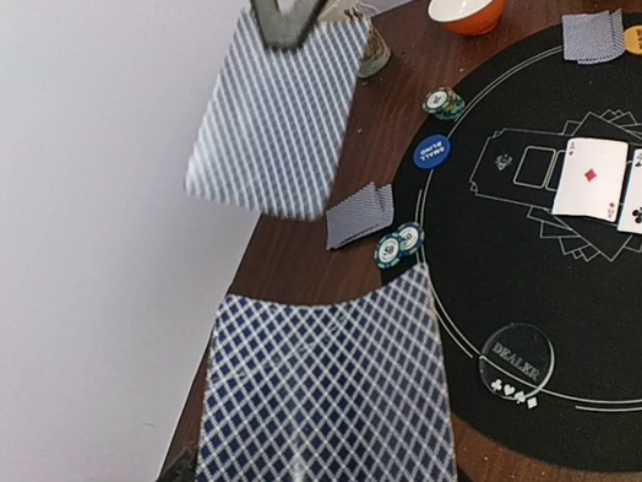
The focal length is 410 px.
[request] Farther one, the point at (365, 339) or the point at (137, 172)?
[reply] the point at (137, 172)
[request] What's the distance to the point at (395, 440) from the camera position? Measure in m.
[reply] 0.074 m
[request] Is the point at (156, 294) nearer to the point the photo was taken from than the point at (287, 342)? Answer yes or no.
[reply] no
